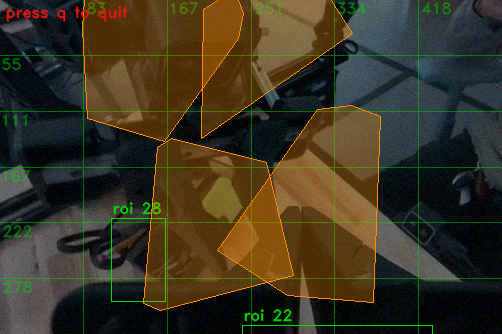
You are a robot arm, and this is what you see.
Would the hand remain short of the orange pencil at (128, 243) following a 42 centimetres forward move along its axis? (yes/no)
No
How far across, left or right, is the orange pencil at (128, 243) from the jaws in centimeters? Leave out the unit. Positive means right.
-19.3
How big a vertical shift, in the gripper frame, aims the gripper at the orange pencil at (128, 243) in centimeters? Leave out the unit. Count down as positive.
+15.4
